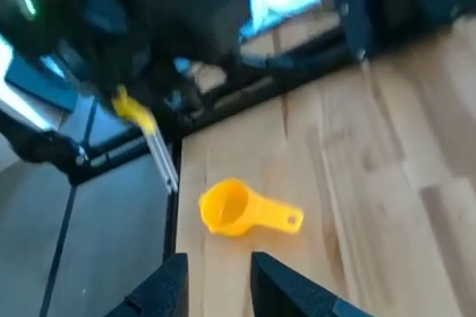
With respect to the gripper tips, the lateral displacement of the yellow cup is 2.0 inches to the right.
